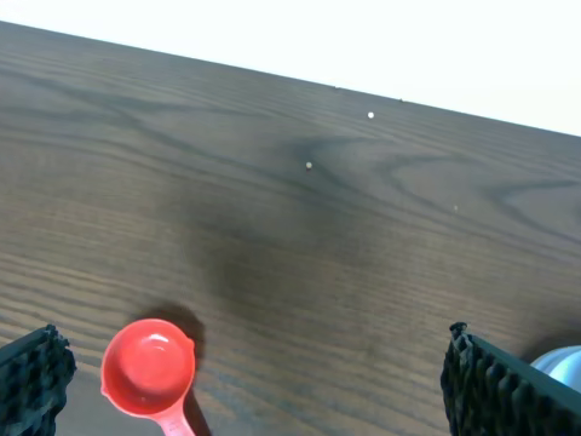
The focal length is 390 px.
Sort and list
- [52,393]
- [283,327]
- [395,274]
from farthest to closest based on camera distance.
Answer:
[395,274] > [283,327] > [52,393]

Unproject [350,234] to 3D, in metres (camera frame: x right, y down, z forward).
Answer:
(0.054, 0.015, 0.369)

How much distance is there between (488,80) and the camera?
0.415 meters

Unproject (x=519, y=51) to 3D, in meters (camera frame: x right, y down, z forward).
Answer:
(0.214, -0.156, 0.382)

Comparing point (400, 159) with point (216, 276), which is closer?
point (216, 276)

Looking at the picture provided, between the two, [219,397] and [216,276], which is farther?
[216,276]

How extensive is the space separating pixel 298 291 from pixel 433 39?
271mm

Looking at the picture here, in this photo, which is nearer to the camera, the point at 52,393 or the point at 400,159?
the point at 52,393

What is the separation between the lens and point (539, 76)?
0.401 m

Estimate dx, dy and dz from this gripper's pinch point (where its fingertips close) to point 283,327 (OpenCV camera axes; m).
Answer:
(0.002, 0.056, 0.228)

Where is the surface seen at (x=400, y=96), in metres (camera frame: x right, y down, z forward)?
(0.122, -0.137, 0.452)

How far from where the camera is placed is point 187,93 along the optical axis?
424 millimetres

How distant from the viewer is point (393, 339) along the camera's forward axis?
329 mm

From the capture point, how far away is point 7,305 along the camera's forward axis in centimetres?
30.1

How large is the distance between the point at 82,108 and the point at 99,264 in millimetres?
181

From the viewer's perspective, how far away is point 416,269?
1.183 ft

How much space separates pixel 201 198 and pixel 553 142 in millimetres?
386

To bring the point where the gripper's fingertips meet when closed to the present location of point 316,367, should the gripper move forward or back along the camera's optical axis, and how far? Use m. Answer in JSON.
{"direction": "forward", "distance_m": 0.216}

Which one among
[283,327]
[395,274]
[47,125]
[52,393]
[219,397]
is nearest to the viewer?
[52,393]

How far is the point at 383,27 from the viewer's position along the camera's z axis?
1.254 feet

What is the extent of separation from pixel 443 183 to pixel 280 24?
0.754 ft

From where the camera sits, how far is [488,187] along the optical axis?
0.412m

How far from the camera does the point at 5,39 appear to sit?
43.2 cm

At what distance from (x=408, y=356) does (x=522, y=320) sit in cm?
11.0

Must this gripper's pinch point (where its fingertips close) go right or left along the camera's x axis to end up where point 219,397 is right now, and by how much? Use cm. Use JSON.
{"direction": "left", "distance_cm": 4.5}

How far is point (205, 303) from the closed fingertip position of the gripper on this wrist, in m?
0.240

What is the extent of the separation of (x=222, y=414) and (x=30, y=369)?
0.776ft
